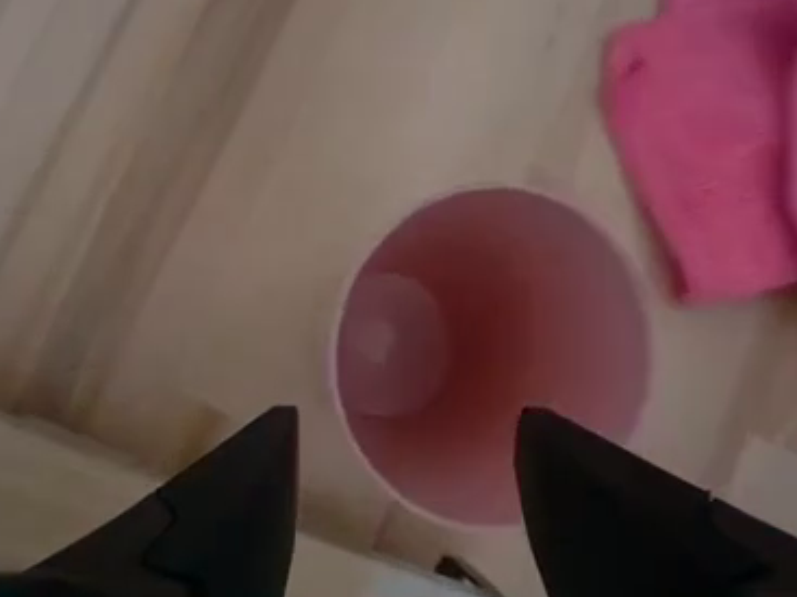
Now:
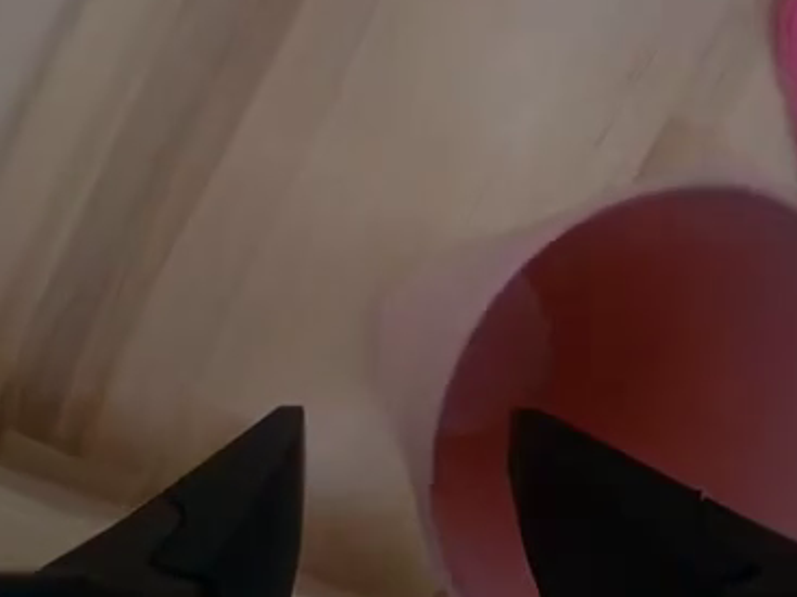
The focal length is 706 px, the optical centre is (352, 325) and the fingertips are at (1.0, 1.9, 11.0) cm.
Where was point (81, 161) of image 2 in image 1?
[89, 207]
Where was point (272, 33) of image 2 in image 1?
[235, 108]
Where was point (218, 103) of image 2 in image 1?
[193, 161]
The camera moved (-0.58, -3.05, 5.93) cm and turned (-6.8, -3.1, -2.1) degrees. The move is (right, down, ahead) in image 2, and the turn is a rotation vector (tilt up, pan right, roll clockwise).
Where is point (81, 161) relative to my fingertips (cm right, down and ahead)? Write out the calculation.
In image 1: (89, 207)
Lens distortion: small
Without the rotation = (89, 207) rotated by (6.8, 3.1, 2.1) degrees = (131, 113)
Shift in x = 131 − 81 = 50 px
Pixels from centre = 131 − 352 = -221 px
Depth = (focal length × move right − pixels from centre × move ahead) / shift = (706 × (-0.58) − (-221) × 5.93) / 50 = (-409.48 − (-1310.53)) / 50 = 901.05 / 50 = 18.0 cm
Right of the camera = (x − centre x) × depth / focal length = (81 − 352) × 18.0 / 706 = -6.9 cm
Down from the camera = (y − centre y) × depth / focal length = (161 − 325) × 18.0 / 706 = -4.2 cm
Offset = (right, down, depth) − fingertips = (-6.9, -4.2, 18.0) − (1.0, 1.9, 11.0) = (-7.9, -6.1, 7.0) cm
If I closed now, would that point be between the fingertips? no
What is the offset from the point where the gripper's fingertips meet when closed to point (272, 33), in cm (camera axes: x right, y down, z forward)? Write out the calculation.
In image 1: (235, 108)
Lens distortion: small, but the point shifts too little to triangulate reliably
Depth ≈ 18.9 cm
Right of the camera = (x − centre x) × depth / focal length = (272 − 352) × 18.9 / 706 = -2.1 cm
Down from the camera = (y − centre y) × depth / focal length = (33 − 325) × 18.9 / 706 = -7.8 cm
Offset = (right, down, depth) − fingertips = (-2.1, -7.8, 18.9) − (1.0, 1.9, 11.0) = (-3.1, -9.7, 7.9) cm
If I closed now, would that point be between the fingertips? no
